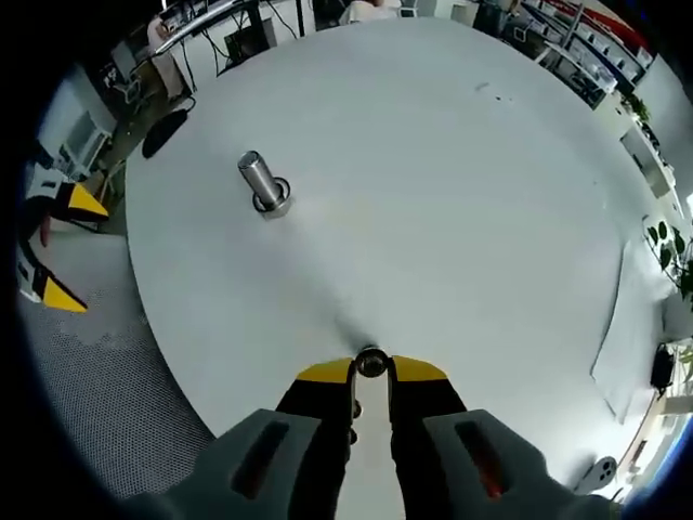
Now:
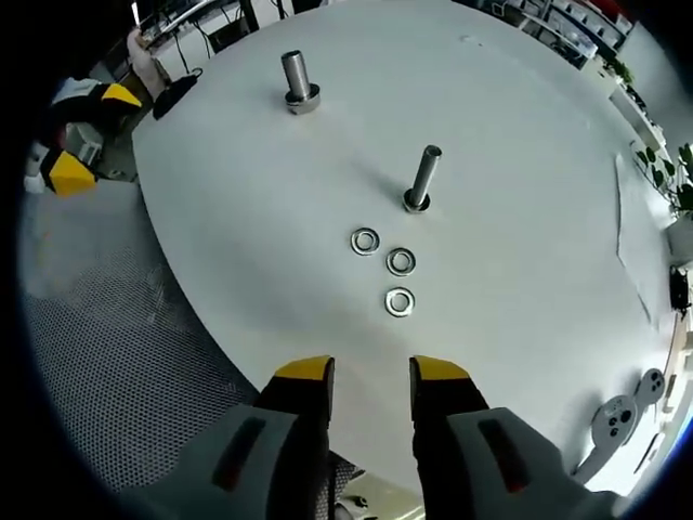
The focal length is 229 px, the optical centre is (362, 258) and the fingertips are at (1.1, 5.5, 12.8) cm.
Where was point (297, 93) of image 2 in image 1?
[264, 200]
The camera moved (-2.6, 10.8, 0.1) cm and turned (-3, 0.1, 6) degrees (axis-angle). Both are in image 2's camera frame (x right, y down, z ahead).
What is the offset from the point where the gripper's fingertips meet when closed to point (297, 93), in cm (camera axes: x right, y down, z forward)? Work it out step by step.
Match in image 1: (264, 200)
Lens distortion: too large to triangulate
Estimated depth ≈ 17.0 cm
Right of the camera ≈ -6.2 cm
Down from the camera ≈ -15.7 cm
From the fingertips = (right, down, depth) − fingertips = (-6.2, -15.7, 17.0) − (1.1, 5.5, 12.8) = (-7.3, -21.2, 4.2) cm
Would the fingertips close on that exact spot? no
